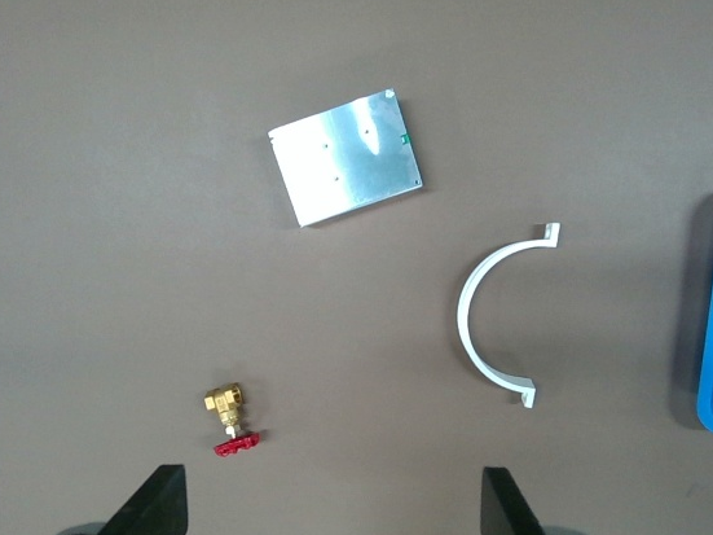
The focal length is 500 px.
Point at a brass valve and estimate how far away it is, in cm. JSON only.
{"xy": [232, 420], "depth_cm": 56.5}
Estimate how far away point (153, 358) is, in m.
0.58
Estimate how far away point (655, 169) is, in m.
0.52
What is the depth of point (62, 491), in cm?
61.0
